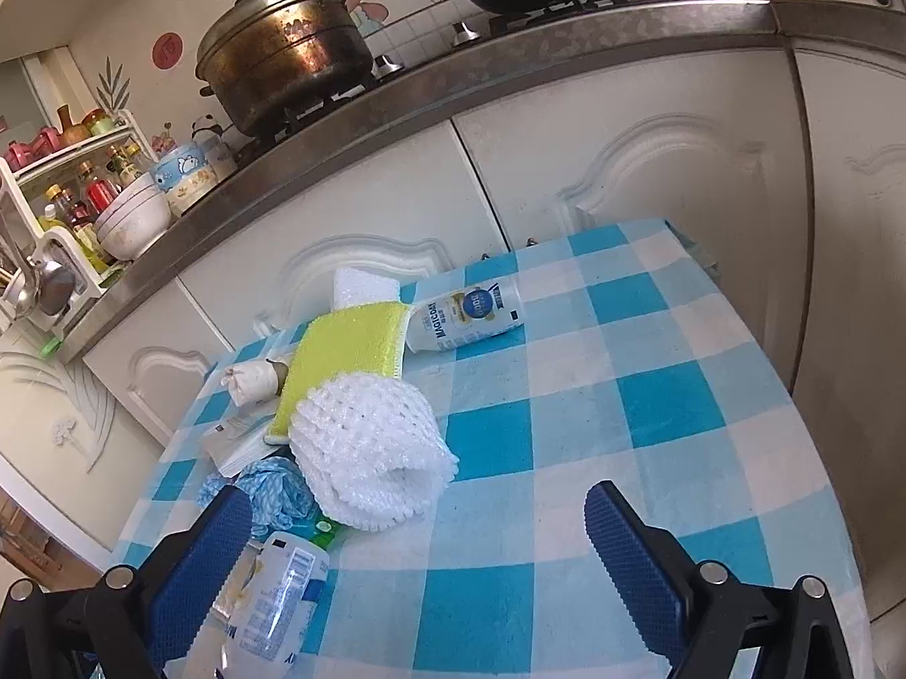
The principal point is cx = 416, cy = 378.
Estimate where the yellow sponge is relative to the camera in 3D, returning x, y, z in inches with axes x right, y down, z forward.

(-1.9, -1.0, 11.6)

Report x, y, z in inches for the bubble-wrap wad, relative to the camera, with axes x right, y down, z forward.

(-0.8, 1.7, 7.4)

